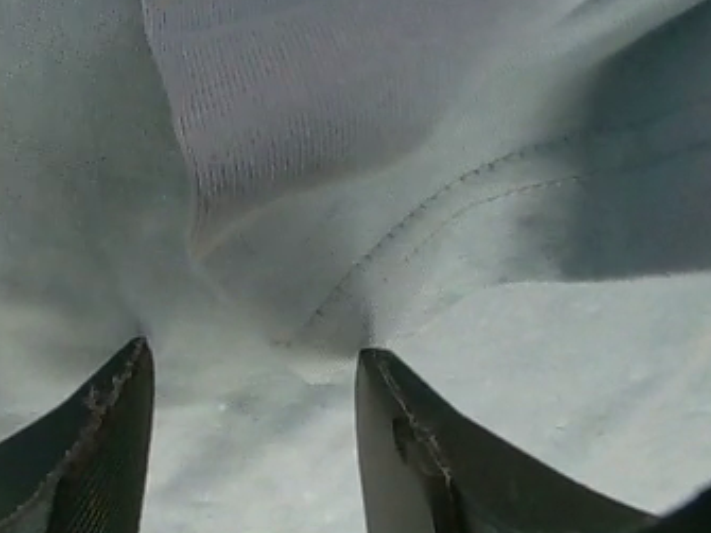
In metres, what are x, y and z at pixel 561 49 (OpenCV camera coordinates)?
(0.027, -0.029, 0.113)

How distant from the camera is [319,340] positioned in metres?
0.155

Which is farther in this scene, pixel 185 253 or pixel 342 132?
pixel 185 253

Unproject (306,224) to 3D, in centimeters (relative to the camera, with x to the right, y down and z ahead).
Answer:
(-0.8, -0.7, 13.7)

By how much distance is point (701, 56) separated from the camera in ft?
0.379

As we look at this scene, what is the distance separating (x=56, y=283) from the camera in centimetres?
13.2

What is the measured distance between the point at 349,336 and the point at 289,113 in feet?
0.222

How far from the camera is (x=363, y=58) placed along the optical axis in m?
0.097

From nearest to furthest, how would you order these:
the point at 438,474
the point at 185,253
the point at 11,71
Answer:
the point at 438,474
the point at 11,71
the point at 185,253

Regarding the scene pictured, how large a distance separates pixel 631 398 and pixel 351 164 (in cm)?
13.2

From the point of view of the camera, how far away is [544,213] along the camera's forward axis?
14.8 centimetres

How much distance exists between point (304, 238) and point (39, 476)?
0.066 meters

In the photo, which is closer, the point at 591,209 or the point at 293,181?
the point at 293,181

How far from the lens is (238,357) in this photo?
15.6 centimetres

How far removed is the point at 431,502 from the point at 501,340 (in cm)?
9.8

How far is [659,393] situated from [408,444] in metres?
0.130

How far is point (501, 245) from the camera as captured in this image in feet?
0.507

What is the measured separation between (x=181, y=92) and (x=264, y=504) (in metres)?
0.113

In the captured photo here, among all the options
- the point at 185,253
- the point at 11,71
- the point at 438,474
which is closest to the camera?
the point at 438,474

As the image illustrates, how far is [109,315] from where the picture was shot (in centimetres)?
13.9

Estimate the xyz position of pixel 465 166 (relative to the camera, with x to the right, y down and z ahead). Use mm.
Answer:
(18, -17, 142)

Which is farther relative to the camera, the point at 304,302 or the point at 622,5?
the point at 304,302

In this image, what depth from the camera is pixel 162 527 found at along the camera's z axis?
17.6cm
